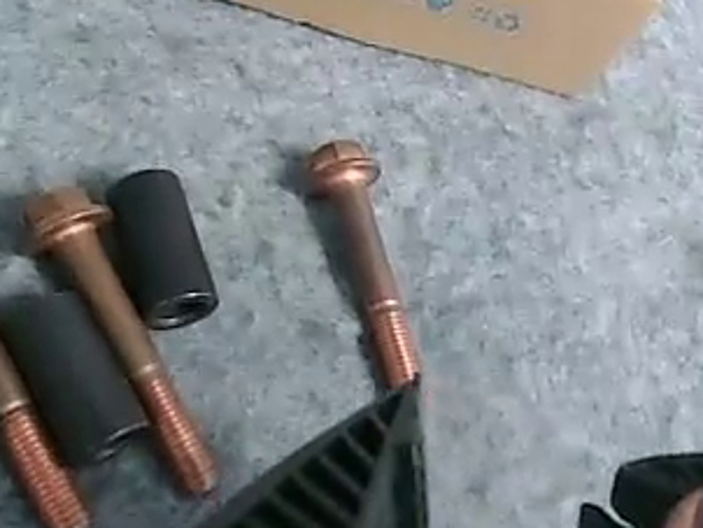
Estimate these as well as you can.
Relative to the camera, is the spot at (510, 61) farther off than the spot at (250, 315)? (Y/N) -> Y
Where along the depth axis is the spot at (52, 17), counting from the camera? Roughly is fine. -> 28 cm
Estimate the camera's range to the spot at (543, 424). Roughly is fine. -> 27 cm
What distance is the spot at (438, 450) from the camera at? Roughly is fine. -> 25 cm
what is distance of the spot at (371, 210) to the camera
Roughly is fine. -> 27 cm
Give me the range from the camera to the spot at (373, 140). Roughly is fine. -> 29 cm
